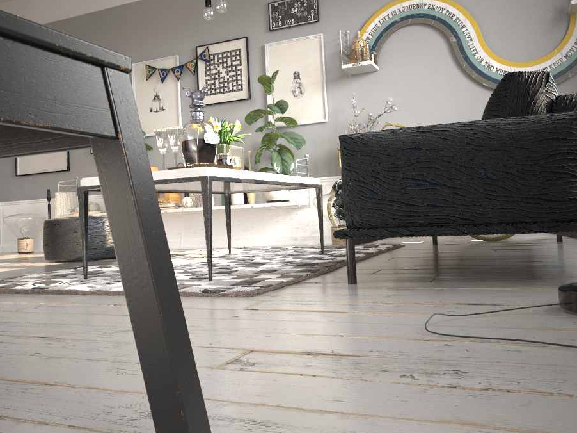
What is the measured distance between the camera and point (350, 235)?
2.18 m

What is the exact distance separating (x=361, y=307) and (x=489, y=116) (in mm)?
1099

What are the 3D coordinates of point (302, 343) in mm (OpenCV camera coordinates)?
(30, 278, 1263)

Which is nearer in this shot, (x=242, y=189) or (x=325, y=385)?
(x=325, y=385)

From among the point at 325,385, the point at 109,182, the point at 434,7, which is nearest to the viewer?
the point at 109,182

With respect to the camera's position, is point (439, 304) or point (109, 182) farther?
point (439, 304)

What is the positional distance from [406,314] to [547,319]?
349 mm

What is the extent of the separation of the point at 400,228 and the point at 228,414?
139cm

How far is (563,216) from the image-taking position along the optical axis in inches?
74.6

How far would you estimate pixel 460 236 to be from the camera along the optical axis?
15.2 ft

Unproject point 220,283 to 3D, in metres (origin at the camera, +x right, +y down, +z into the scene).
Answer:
(-0.28, 0.27, 2.35)

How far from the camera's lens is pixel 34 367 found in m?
1.15

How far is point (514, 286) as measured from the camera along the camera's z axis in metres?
1.94

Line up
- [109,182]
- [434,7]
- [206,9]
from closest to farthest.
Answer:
[109,182] < [206,9] < [434,7]

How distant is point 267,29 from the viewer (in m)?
5.27

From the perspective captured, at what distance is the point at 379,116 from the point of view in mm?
4866

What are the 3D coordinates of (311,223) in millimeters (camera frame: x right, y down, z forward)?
(205, 59, 5141)

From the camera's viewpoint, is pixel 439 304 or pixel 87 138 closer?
pixel 87 138

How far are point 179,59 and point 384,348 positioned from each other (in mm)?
5017

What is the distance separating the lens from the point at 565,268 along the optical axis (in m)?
2.40

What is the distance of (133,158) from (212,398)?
19.5 inches

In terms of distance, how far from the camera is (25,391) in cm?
100

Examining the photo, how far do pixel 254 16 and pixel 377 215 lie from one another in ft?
12.4
